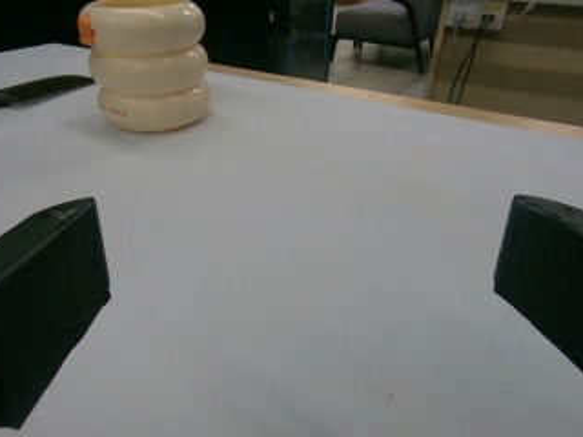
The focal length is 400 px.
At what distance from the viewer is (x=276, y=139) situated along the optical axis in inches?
13.50

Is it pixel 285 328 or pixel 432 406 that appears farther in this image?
pixel 285 328

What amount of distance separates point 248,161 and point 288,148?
0.134 feet

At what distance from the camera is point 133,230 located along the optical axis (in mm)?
230

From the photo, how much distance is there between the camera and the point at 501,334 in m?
0.173

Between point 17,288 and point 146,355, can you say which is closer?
point 17,288

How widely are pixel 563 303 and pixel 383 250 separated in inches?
5.55

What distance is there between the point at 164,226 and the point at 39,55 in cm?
53.0

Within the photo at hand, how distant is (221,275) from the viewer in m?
0.200

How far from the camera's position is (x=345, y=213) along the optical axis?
0.248m

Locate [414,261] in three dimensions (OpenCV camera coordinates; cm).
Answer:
(6.5, 2.3, 21.2)

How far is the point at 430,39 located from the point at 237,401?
12.493 feet

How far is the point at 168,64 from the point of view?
12.48 inches

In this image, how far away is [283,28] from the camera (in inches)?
62.15

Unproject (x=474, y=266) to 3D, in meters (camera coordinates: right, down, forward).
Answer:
(0.095, 0.025, 0.210)

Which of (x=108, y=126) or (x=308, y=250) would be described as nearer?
(x=308, y=250)

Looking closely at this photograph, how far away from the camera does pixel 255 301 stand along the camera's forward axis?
0.610 feet
